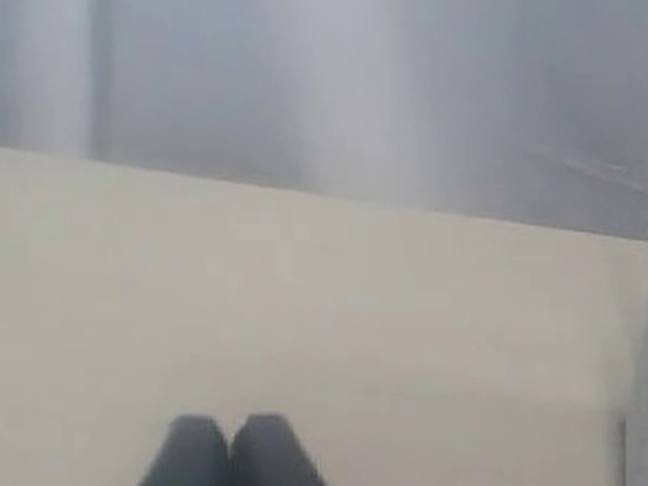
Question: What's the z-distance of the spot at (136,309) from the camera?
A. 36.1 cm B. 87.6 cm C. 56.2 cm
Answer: C.

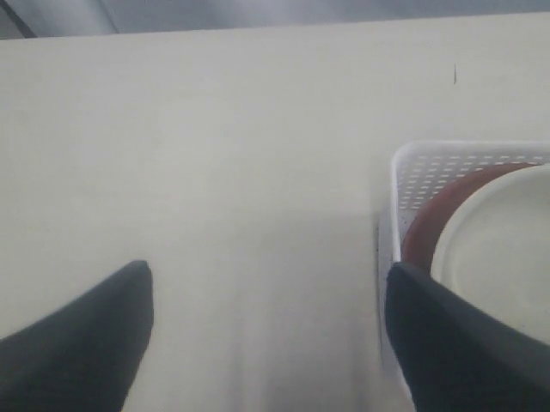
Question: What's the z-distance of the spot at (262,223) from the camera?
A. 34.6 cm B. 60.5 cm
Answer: A.

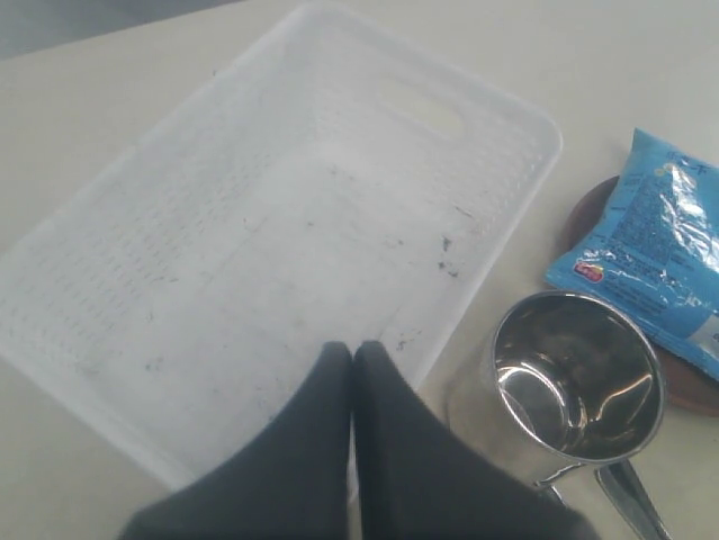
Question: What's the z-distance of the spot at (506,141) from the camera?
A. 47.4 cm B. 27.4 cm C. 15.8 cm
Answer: B.

